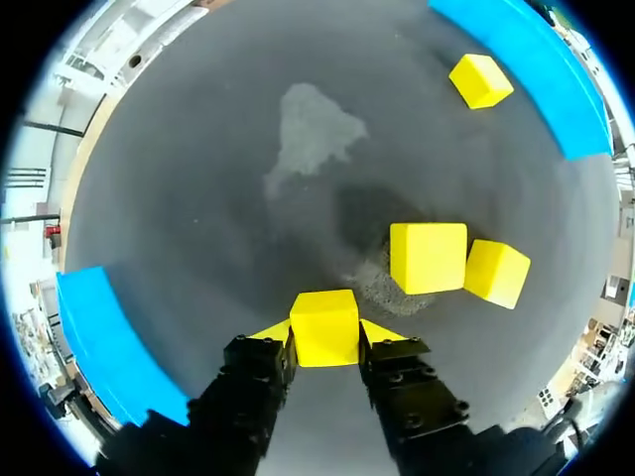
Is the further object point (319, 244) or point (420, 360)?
point (319, 244)

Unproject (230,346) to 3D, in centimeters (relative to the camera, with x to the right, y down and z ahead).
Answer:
(-4.1, 4.5, 7.5)

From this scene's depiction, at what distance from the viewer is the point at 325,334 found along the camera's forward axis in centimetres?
8.7

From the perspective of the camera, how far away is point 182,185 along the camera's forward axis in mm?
113

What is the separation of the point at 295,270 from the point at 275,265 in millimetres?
12

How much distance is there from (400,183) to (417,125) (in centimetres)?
4.1

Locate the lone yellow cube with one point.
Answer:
[480, 80]

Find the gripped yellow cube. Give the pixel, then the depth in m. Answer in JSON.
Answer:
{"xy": [325, 325], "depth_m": 0.087}

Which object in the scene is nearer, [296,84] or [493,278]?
[493,278]

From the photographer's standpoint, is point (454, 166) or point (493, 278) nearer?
point (493, 278)

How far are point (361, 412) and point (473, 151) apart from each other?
20.4 centimetres

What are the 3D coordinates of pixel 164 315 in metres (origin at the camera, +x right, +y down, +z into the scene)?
(-0.131, 0.059, 0.122)

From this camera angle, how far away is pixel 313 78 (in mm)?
103

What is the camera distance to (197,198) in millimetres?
113

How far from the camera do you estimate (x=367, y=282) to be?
112 millimetres

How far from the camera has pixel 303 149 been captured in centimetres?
10.8

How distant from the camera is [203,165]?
0.11 metres

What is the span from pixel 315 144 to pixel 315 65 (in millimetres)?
63

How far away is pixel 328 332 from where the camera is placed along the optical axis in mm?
87
